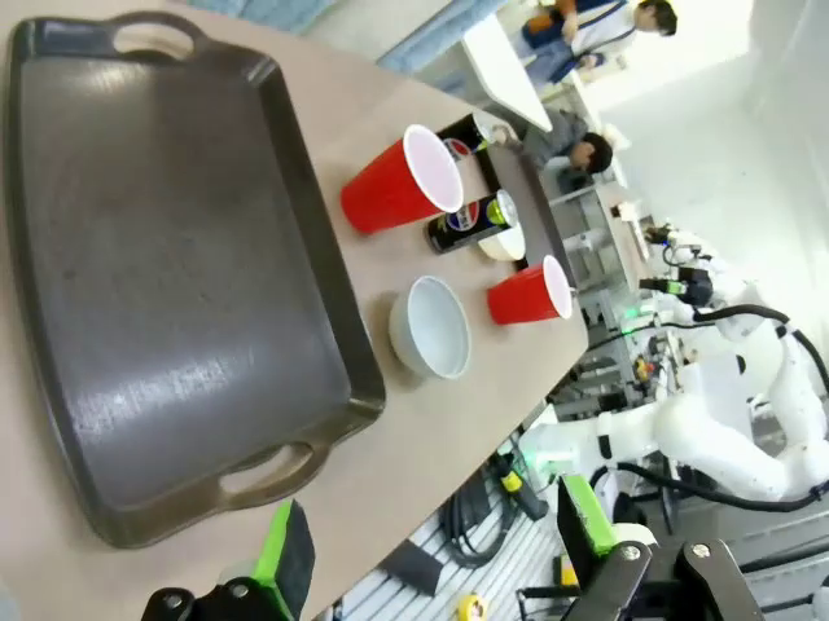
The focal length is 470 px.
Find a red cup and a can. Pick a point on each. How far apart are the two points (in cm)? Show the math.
Red cup: at (409, 184), depth ≈ 42.8 cm
Can: at (487, 216), depth ≈ 56.2 cm
Offset across the image ≈ 9.4 cm
Depth offset = 56.2 - 42.8 = 13.4 cm
Total distance = √(offset across the image² + depth offset²) = √(9.4² + 13.4²) = 16.4 cm
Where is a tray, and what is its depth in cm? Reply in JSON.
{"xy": [200, 339], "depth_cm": 31.2}
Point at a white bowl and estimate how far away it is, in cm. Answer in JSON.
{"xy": [428, 324], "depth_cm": 52.4}
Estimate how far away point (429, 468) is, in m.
0.48
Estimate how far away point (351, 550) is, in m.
0.37
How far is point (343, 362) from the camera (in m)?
0.42
